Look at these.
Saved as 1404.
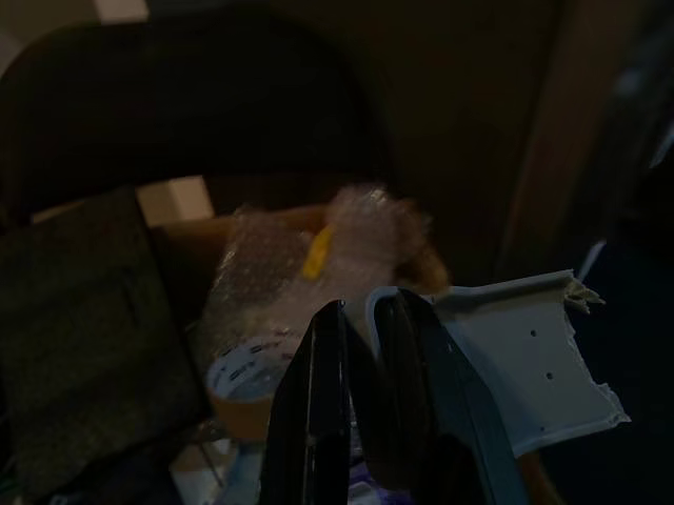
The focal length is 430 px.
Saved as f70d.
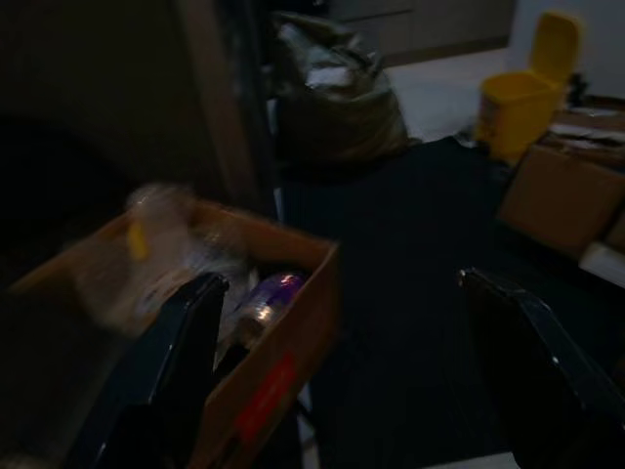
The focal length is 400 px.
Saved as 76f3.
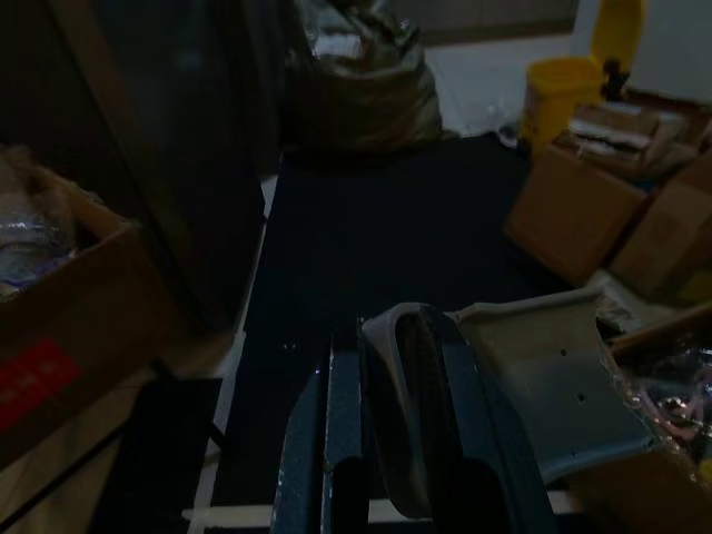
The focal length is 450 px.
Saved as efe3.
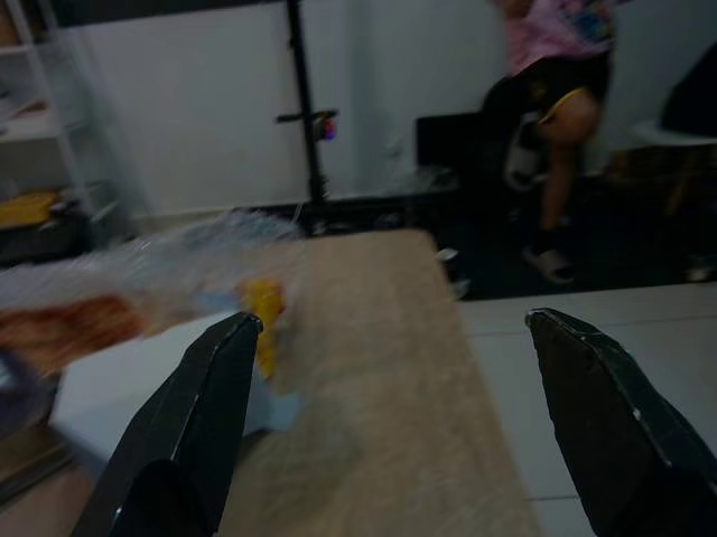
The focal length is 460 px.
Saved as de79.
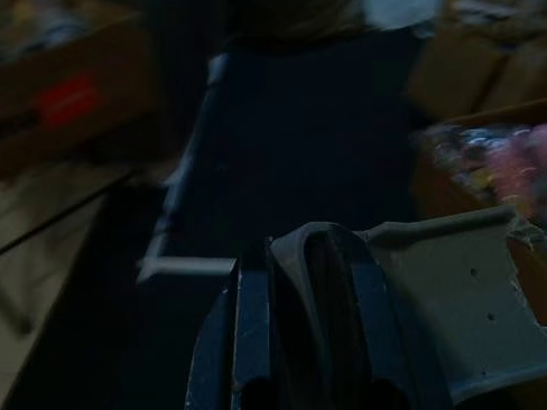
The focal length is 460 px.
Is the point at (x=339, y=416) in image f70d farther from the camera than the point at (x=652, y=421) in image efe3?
Yes
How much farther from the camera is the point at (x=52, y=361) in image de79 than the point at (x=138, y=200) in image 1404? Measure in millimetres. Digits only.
519
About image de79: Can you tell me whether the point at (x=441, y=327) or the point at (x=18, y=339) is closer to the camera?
point at (x=441, y=327)
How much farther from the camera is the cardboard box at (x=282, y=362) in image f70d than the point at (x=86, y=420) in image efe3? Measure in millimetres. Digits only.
194
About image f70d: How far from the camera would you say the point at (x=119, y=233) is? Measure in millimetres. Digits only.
556
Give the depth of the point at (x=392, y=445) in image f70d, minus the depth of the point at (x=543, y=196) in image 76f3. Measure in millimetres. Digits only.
-196
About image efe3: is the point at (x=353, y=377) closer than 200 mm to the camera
No
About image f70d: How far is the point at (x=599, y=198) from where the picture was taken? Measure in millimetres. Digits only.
973
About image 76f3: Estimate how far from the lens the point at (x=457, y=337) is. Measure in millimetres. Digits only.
89
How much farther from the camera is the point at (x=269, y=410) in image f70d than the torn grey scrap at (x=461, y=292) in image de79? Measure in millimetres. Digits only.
340
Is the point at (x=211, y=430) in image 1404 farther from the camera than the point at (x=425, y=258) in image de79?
Yes
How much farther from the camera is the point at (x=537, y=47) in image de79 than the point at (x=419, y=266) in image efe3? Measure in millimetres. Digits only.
568
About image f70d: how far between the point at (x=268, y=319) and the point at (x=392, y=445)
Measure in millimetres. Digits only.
561
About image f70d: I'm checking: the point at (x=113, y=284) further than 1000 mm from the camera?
No
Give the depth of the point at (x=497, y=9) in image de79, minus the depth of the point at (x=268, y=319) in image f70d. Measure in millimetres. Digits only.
685
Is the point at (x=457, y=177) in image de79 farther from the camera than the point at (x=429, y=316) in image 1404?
Yes
